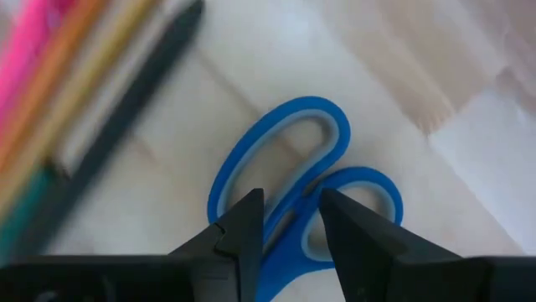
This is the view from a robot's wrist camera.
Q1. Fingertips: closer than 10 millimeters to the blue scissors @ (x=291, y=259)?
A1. No

